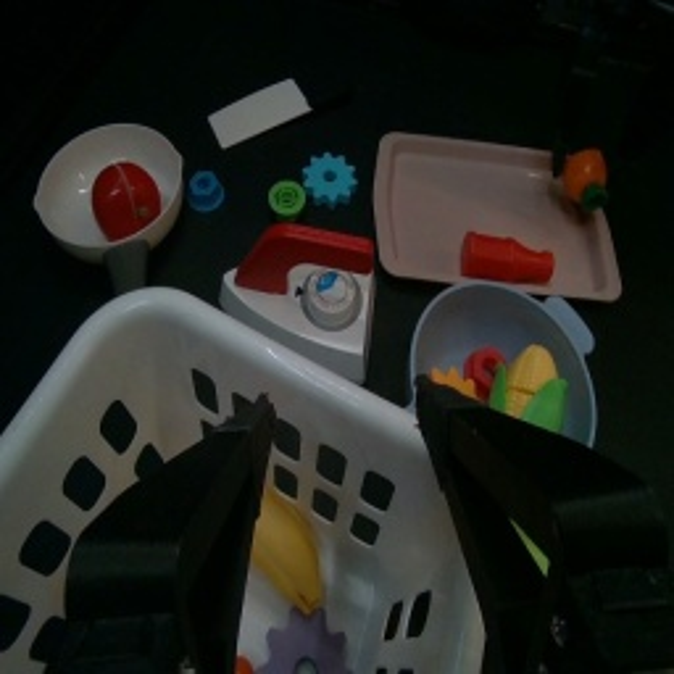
Prompt: What depth would a depth sensor at the camera report for the pink tray at pixel (501, 225)?
Response: 423 millimetres

Prompt: Depth reading at the surface at (283, 132)?
Response: 464 millimetres

Prompt: Guess how far the surface at (530, 96) is from the lens.
Response: 516 millimetres

Prompt: Tell me the distance from the viewpoint to the surface at (546, 477).
Response: 62 millimetres

Prompt: ok so the surface at (446, 525) and the surface at (304, 456), which one is further away from the camera in this shot
Response: the surface at (304, 456)

Prompt: Depth to the surface at (25, 583), please.
Response: 183 millimetres

